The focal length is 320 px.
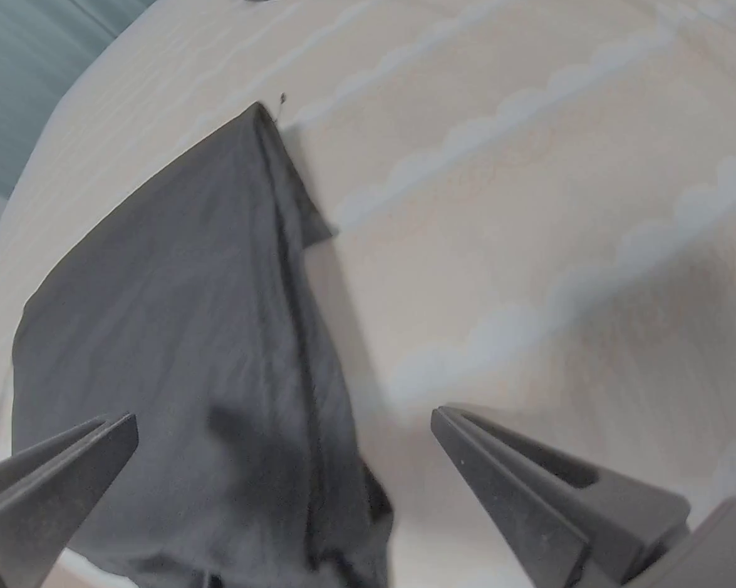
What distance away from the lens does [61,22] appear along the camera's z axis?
2.263 feet

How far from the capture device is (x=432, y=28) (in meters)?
0.158

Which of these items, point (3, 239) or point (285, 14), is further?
point (3, 239)

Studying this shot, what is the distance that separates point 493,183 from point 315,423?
0.111 metres

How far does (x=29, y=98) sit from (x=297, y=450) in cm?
214.0

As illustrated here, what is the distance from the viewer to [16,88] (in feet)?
2.632

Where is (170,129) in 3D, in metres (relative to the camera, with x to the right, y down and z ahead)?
(-0.171, -0.148, 0.230)

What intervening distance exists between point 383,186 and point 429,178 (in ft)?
0.066

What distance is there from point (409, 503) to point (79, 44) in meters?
1.905

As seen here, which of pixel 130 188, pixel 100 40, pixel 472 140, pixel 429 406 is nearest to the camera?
pixel 429 406

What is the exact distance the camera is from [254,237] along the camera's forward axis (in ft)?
0.446

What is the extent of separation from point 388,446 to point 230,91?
262mm

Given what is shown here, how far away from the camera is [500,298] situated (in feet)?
0.363

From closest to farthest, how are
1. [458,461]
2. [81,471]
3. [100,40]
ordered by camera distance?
1. [81,471]
2. [458,461]
3. [100,40]

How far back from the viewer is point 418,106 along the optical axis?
14.5 centimetres

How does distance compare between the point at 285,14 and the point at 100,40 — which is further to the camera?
the point at 100,40

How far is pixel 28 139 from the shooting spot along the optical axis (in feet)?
3.523

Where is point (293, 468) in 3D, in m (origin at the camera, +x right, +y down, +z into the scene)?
(-0.023, 0.062, 0.107)

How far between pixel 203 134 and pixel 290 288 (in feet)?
0.551

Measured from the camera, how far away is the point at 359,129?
15.4cm

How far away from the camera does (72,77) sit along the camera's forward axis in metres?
0.935

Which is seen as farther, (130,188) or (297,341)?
(130,188)

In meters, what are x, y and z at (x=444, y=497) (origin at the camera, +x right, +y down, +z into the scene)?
(0.027, 0.064, 0.098)
